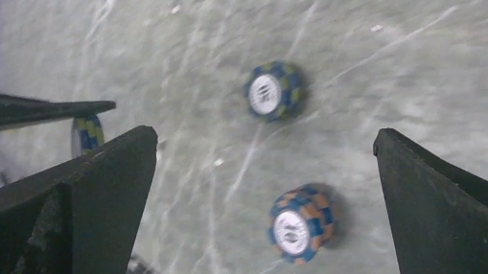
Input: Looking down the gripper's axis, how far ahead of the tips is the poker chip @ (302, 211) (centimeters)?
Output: 2.2 cm
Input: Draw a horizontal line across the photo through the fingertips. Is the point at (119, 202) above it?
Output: no
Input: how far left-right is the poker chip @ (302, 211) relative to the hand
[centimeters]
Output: right 1.9 cm
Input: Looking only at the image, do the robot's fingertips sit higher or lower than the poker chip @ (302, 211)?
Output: higher
